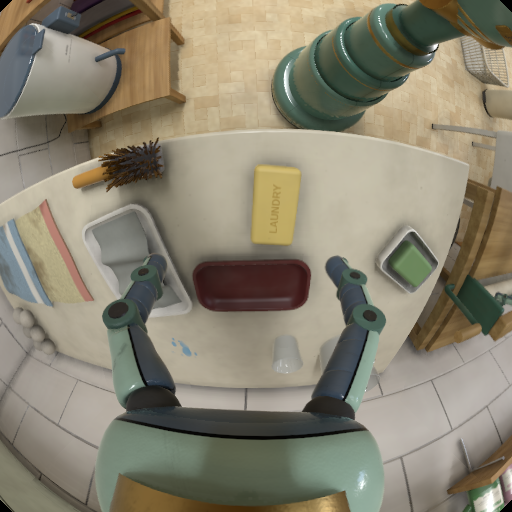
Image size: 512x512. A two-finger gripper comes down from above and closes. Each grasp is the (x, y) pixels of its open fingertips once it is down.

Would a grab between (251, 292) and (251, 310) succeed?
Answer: Yes

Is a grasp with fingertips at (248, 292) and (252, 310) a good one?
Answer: Yes

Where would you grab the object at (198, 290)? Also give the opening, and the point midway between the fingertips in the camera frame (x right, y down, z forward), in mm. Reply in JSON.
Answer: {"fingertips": [[230, 314], [232, 288]], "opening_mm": 60, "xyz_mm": [-42, 78, 351]}

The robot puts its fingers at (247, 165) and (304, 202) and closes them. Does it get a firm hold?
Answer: Yes

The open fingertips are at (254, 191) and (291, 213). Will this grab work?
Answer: No

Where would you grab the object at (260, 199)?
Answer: [[243, 201], [303, 206]]

